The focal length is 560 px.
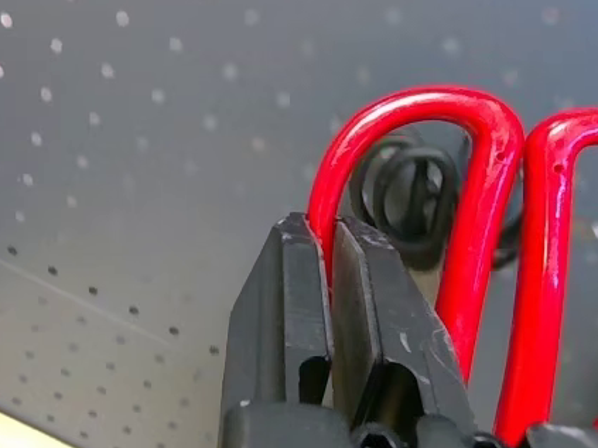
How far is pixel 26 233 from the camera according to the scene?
0.921 feet

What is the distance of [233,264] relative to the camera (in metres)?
0.266

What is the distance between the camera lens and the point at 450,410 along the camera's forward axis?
2.87 inches

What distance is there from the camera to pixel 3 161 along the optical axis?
10.28 inches

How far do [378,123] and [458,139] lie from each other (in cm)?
8.2

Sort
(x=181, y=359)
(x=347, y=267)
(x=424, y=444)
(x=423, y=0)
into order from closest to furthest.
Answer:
(x=424, y=444), (x=347, y=267), (x=423, y=0), (x=181, y=359)

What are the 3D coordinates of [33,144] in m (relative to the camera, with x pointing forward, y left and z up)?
(0.253, 0.124, 0.037)

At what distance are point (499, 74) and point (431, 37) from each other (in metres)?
0.028

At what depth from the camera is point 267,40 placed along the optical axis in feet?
0.686

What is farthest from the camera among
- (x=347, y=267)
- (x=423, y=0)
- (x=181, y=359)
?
(x=181, y=359)

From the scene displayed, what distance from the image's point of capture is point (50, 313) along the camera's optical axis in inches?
12.05

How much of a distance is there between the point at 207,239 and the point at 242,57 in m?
0.089

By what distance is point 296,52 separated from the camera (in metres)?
0.210

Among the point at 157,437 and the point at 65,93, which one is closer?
the point at 65,93

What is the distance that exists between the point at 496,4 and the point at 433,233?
0.082 metres

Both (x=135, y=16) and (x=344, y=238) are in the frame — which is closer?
(x=344, y=238)

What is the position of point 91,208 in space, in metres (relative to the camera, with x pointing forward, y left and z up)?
(0.265, 0.100, 0.007)

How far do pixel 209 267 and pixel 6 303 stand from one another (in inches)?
5.10

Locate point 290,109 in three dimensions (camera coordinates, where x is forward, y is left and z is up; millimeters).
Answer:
(222, 4, 46)

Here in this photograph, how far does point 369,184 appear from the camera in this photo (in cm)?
21.2

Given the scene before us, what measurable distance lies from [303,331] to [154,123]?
0.175m

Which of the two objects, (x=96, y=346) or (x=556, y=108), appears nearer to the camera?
(x=556, y=108)

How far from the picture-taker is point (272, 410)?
0.065 meters
